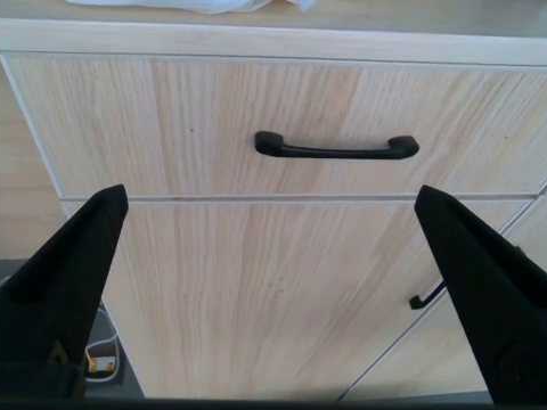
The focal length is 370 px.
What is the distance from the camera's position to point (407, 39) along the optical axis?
24.6cm

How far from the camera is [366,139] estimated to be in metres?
0.313

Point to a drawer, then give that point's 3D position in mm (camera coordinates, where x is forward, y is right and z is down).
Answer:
(336, 145), at (311, 51, -49)

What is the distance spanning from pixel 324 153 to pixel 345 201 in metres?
0.095

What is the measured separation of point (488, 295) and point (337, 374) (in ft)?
2.456

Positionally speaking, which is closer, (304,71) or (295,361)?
(304,71)

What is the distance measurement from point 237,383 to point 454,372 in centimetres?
46.3

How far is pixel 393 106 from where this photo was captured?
29.2 cm

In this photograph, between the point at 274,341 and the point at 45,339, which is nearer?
the point at 45,339

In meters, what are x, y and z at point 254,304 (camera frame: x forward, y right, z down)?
(0.496, -0.026, 0.134)

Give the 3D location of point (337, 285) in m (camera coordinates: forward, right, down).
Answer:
(0.481, 0.081, 0.103)

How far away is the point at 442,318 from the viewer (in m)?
0.574

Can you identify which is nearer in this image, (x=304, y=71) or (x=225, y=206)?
(x=304, y=71)

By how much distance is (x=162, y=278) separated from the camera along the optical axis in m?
0.432

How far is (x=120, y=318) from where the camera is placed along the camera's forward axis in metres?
0.490

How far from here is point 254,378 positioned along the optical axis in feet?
2.389

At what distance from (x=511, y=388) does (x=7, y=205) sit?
3.578 ft

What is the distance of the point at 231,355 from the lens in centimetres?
61.7
